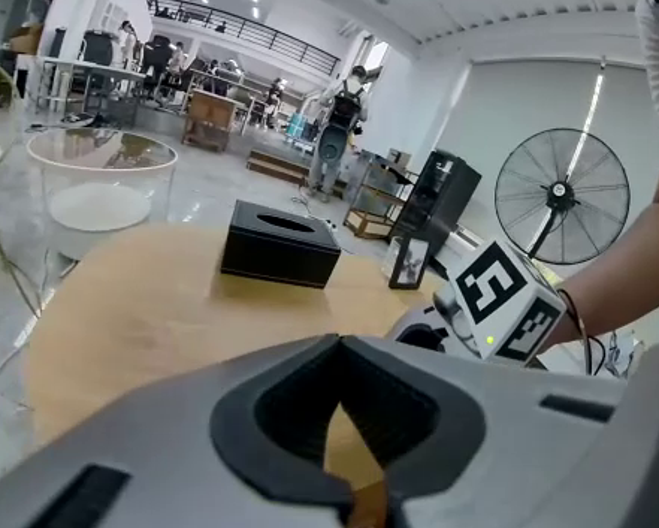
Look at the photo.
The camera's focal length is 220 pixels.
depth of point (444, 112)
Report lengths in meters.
2.32 m from the camera.
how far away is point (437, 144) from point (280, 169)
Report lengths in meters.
About 2.20 m, straight-line.
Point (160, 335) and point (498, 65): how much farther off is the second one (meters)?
Point (498, 65) is 1.35 m farther back.
